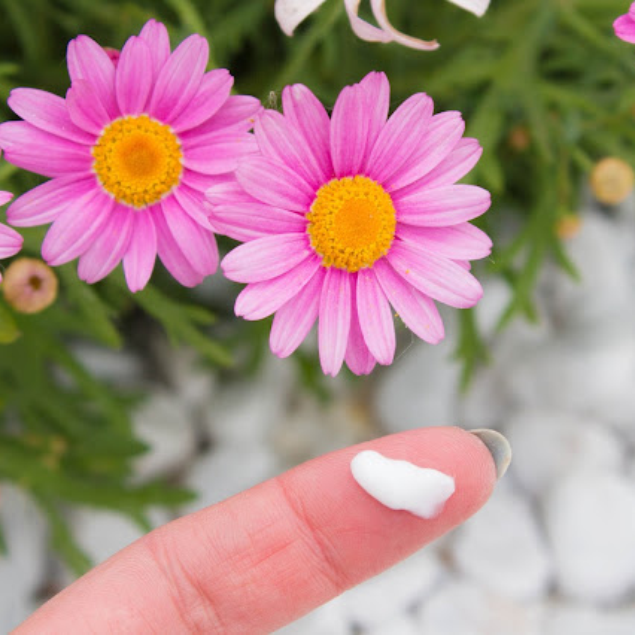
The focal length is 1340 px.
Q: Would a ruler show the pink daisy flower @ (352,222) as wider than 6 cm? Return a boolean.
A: False
